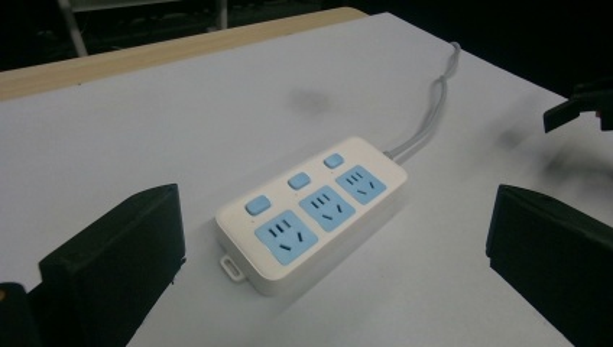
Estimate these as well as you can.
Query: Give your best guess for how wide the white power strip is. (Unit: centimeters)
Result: 8.3 cm
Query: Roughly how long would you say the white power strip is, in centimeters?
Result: 17.5 cm
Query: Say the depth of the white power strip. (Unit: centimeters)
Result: 23.2 cm
